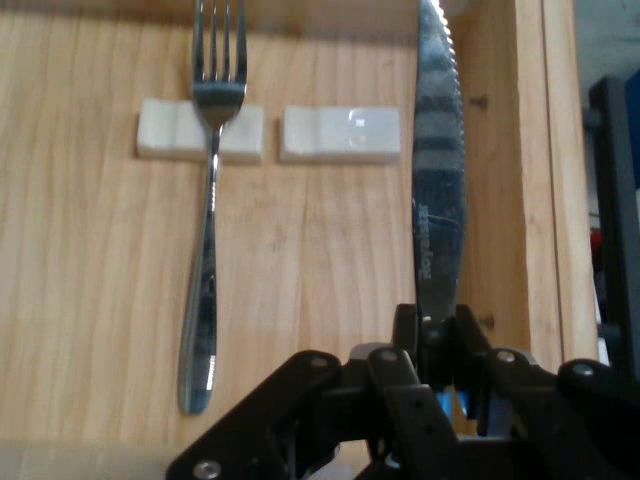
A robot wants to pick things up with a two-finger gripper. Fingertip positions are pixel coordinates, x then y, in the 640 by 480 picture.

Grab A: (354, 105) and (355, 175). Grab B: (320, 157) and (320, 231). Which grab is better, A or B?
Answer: A

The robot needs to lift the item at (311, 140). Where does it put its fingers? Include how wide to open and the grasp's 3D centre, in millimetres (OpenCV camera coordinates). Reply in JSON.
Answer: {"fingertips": [[337, 100], [338, 180]], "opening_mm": 55, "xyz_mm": [11, -63, 385]}

